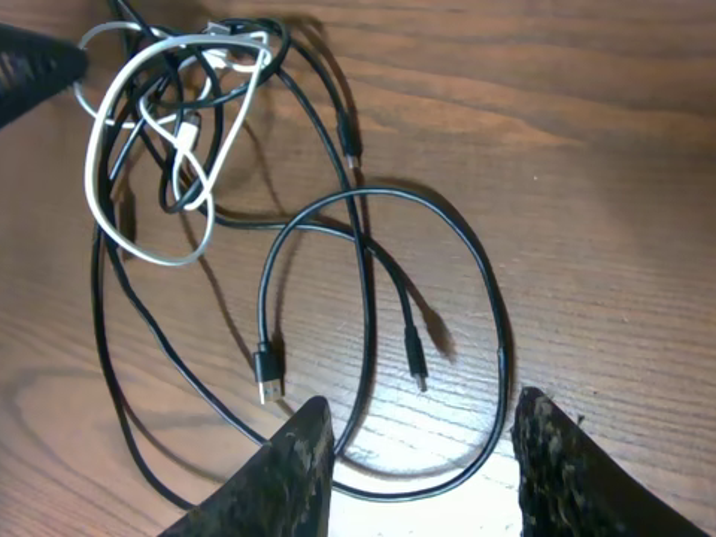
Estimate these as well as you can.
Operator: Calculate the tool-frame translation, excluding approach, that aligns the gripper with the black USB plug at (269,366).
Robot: Left: 84 mm, down: 99 mm
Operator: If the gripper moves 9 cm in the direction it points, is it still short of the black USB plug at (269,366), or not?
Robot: Yes
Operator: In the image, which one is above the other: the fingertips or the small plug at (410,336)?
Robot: The small plug at (410,336)
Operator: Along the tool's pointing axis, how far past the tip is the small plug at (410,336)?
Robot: 150 mm
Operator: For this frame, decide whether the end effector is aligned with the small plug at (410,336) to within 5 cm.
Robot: No
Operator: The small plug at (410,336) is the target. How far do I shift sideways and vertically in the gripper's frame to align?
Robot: Left: 1 mm, down: 71 mm
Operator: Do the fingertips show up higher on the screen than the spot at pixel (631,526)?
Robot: Yes
